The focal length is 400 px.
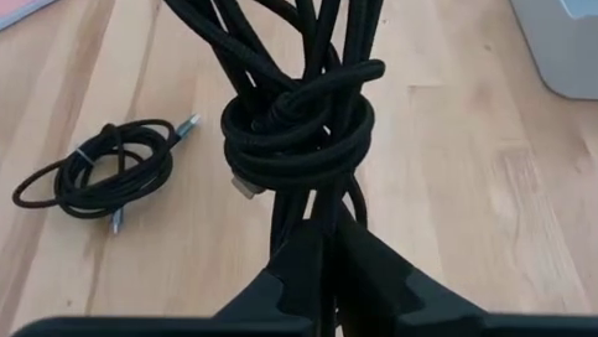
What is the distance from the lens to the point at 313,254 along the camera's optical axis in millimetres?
82

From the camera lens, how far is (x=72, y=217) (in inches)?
10.79

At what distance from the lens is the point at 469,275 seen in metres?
0.274

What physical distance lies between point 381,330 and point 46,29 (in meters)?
0.418

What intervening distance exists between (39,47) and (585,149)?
0.475m

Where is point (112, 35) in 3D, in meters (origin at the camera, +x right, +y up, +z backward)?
(-0.173, 0.123, -0.361)

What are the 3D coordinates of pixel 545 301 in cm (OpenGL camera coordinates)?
(16.1, -8.7, -26.9)

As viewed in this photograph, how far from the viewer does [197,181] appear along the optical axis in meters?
0.294

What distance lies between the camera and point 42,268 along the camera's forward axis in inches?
10.08

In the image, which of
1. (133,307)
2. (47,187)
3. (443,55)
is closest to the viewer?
(133,307)

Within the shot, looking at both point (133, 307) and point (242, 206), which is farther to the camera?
point (242, 206)

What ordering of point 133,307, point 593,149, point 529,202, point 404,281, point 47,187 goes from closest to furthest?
point 404,281 < point 133,307 < point 47,187 < point 529,202 < point 593,149

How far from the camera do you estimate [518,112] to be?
345 millimetres

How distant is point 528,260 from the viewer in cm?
28.2

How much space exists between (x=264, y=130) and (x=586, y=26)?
12.47 inches

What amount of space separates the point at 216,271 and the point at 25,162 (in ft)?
0.560

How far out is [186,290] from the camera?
0.840 feet

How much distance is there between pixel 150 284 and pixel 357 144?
8.15 inches

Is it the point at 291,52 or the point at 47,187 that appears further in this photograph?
the point at 291,52

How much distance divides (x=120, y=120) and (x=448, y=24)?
0.317m

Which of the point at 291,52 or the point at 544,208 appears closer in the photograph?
the point at 544,208

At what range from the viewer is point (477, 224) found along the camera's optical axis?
0.293 metres

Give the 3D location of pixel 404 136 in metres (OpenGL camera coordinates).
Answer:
(0.084, 0.025, -0.325)
